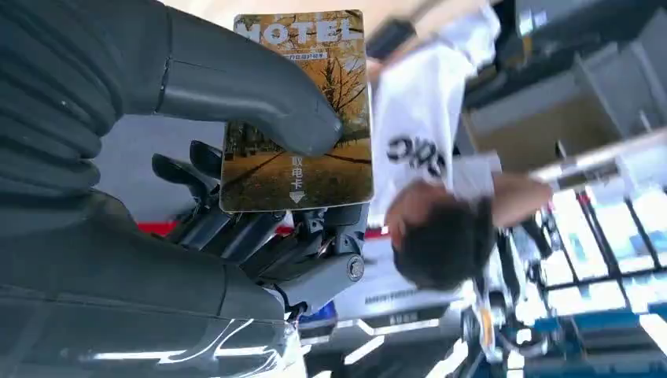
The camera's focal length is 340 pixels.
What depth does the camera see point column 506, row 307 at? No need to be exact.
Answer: 1.62 metres
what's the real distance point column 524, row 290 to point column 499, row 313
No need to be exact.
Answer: 0.20 metres
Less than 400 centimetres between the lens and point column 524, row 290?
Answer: yes
